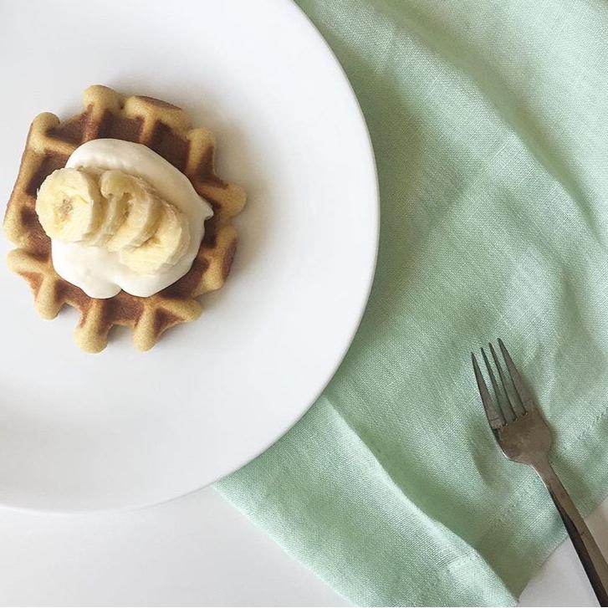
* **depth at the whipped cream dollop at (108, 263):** 45.6 centimeters
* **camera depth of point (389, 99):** 47.3 centimeters
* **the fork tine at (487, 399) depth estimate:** 47.2 centimeters
